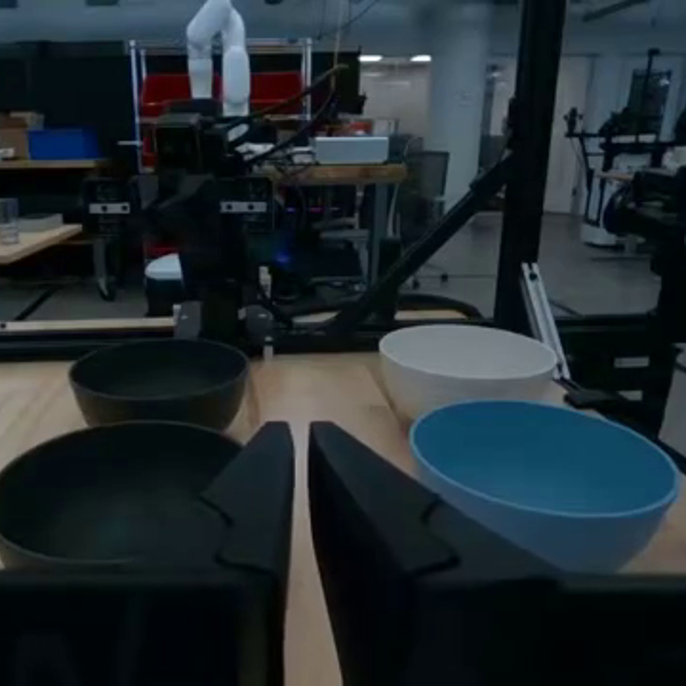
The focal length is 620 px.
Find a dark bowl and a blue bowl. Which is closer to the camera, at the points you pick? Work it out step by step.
Dark bowl: at (170, 380), depth ≈ 58.6 cm
Blue bowl: at (561, 479), depth ≈ 42.3 cm
Compare the depths: 42.3 < 58.6
Closer to the camera: blue bowl
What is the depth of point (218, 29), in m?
2.48
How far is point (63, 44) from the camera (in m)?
4.44
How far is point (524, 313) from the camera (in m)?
0.76
